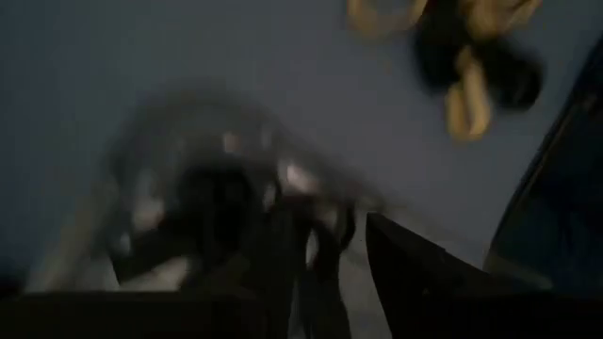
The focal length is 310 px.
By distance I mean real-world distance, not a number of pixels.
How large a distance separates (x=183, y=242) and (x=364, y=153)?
0.496ft

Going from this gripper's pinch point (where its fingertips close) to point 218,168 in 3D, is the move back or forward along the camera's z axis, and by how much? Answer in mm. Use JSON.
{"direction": "forward", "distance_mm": 106}

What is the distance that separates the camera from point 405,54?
0.249 meters

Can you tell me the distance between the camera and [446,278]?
0.061m

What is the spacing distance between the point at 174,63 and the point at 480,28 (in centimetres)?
23.7

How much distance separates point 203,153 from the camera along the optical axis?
211 millimetres

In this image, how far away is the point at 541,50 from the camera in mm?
295

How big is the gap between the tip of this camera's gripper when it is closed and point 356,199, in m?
0.148

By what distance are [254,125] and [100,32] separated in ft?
0.356

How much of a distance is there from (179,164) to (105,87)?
0.064m

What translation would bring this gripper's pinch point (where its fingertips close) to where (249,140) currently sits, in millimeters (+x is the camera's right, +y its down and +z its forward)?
(-49, -42, 110)

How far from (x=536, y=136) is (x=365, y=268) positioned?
226mm

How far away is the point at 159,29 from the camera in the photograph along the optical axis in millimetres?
192

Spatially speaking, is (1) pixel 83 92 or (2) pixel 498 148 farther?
(2) pixel 498 148

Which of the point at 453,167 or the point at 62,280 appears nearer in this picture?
the point at 62,280

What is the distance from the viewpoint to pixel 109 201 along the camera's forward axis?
197mm

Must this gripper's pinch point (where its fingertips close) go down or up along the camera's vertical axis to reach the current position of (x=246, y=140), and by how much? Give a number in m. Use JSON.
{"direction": "up", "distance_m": 0.041}

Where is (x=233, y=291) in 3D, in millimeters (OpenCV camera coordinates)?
(-11, 19, 49)

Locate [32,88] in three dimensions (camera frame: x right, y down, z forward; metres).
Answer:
(-0.158, -0.049, 0.176)

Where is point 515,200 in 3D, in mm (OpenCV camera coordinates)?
(219, 29, 312)

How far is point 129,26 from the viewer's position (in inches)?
7.36

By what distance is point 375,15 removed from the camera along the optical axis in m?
0.236

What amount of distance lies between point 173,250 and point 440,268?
174mm

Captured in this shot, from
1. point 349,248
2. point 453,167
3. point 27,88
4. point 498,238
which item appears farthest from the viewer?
point 498,238

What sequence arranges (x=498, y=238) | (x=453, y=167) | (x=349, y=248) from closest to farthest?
(x=349, y=248), (x=453, y=167), (x=498, y=238)

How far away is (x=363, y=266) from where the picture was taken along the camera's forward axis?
0.862 ft
